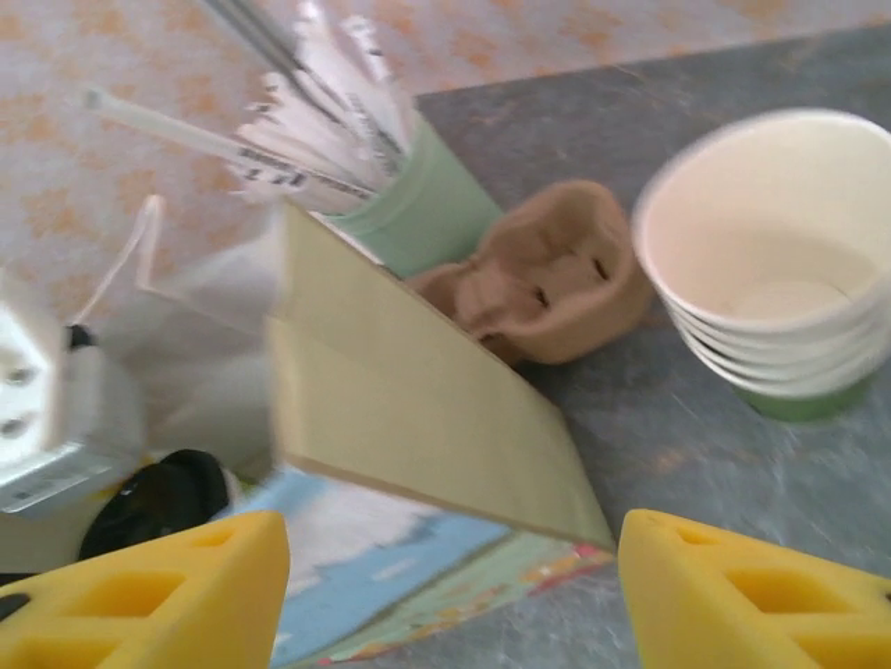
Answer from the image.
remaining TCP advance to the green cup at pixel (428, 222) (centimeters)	32
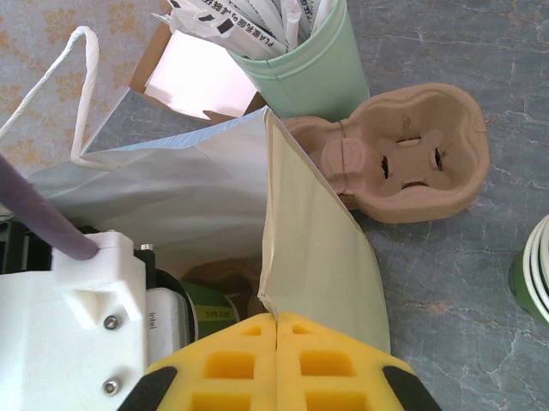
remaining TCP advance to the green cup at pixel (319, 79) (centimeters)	23
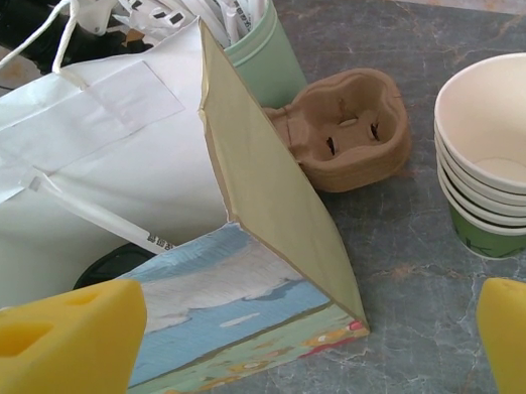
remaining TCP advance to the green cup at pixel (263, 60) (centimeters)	31
